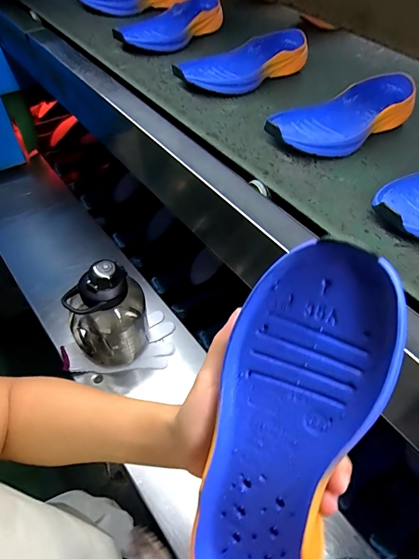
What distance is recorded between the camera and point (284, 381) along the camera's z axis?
221 millimetres

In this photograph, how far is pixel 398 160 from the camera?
0.472m

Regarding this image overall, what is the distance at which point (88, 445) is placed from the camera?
0.297 metres

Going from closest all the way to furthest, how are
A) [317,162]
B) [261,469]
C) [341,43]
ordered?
1. [261,469]
2. [317,162]
3. [341,43]

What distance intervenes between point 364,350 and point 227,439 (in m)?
0.106

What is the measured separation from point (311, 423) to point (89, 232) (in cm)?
91.8

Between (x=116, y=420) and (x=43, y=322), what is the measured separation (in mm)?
534

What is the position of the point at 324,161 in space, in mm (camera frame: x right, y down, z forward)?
(145, -149, 454)

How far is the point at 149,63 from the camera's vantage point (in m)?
0.617

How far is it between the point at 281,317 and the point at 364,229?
21.8cm

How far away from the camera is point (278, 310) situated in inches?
8.46

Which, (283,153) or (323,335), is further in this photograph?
(283,153)

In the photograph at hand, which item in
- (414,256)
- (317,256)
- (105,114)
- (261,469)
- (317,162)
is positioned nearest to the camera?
(317,256)

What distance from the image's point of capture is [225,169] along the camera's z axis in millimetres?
440

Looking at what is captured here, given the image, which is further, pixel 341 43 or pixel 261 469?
pixel 341 43

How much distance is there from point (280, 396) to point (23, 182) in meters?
1.064

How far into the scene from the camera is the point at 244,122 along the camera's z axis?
0.510m

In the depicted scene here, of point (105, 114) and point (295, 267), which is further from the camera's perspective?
point (105, 114)

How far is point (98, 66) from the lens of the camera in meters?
0.577

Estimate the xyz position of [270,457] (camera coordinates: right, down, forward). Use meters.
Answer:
(0.038, 0.111, 0.225)

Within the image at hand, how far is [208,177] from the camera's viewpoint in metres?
0.419

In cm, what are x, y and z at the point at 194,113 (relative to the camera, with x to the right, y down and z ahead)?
(-2.1, -23.7, 51.7)

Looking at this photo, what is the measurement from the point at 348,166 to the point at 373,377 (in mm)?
335
